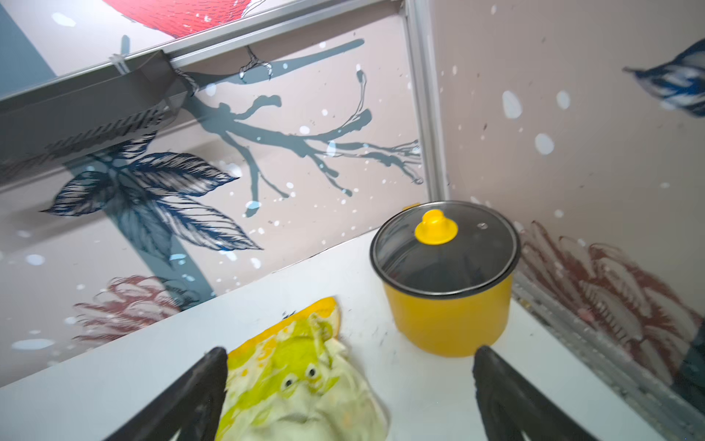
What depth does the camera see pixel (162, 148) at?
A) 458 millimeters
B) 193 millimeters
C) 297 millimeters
A) 458 millimeters
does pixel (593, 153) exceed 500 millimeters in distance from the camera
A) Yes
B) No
B) No
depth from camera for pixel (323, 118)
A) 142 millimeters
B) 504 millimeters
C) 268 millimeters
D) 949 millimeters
B) 504 millimeters
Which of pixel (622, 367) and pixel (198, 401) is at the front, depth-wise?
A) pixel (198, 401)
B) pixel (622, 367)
A) pixel (198, 401)
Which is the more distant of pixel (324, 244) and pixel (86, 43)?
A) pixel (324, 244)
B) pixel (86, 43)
A) pixel (324, 244)
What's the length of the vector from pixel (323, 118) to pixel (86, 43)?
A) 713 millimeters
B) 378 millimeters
B) 378 millimeters
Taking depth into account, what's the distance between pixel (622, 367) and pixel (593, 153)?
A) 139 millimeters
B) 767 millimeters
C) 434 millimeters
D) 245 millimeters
D) 245 millimeters
